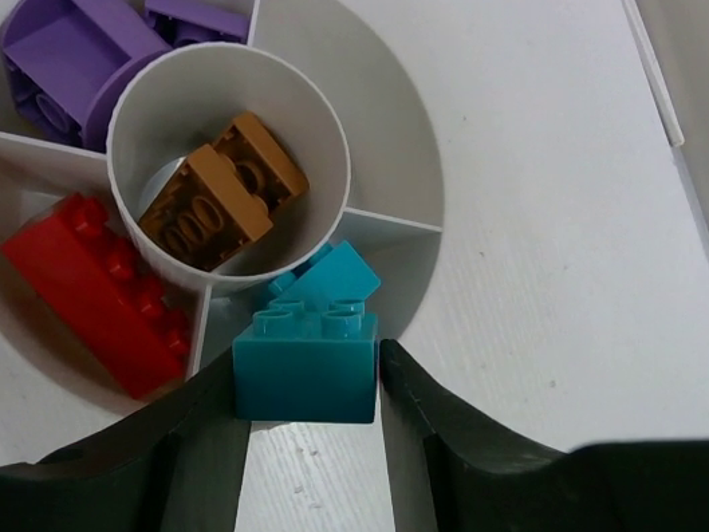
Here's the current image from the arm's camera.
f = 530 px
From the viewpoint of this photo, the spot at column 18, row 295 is 14.9 centimetres away.
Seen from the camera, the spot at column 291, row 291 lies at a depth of 16.0 centimetres.
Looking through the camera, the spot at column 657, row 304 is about 33.7 centimetres away.
